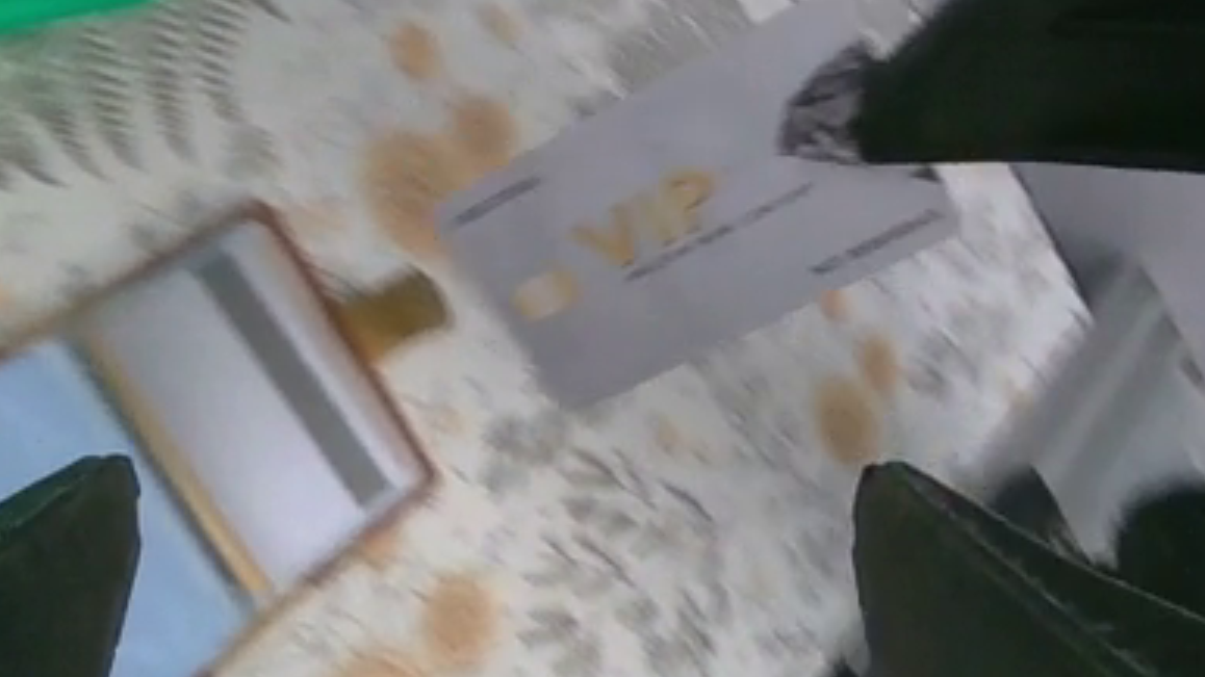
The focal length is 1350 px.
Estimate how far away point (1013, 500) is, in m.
0.615
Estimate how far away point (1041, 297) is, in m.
0.697
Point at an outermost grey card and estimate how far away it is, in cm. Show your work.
Pixel: (678, 219)
Edges: (500, 307), (843, 135)
Apparent size = sqrt((843 - 500)^2 + (307 - 135)^2) = 384 px
True size: about 7.0 cm
Depth = focal length * true size / apparent size = 1350 * 7.0 / 384 = 24.6 cm
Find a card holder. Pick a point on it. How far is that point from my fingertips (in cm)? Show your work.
Where the fingertips would meet: at (496, 474), depth: about 14.9 cm
Card holder: at (201, 369), depth: about 37.2 cm
Ahead = object depth - fingertip depth = 37.2 - 14.9 = 22.3 cm
Right of the fingertips: about -8.5 cm
Down from the fingertips: about -0.1 cm
Total distance = sqrt(ahead^2 + right^2 + down^2) = sqrt(22.3^2 + (-8.5)^2 + (-0.1)^2) = 23.9 cm
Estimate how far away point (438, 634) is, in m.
0.410
